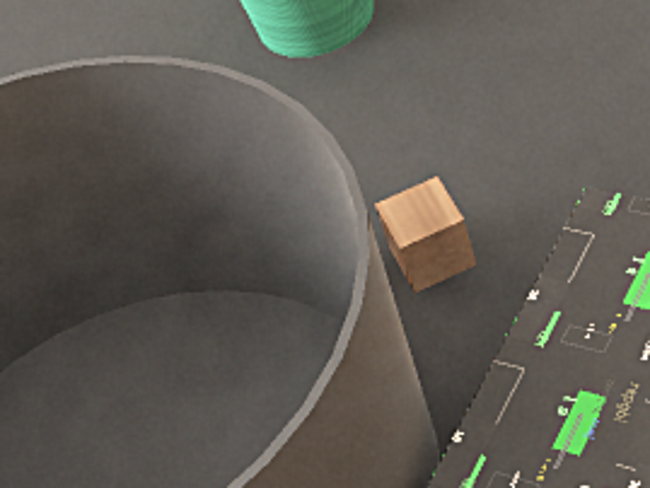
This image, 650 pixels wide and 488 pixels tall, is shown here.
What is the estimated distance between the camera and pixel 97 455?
0.576m

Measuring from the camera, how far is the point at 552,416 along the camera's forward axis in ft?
1.601

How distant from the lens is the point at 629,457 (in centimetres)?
47.2

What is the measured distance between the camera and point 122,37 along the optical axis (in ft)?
2.404

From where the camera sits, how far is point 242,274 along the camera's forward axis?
60.1 centimetres

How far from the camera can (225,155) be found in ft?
1.810

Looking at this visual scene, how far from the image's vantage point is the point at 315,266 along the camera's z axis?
0.572 meters

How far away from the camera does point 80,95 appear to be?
0.548m
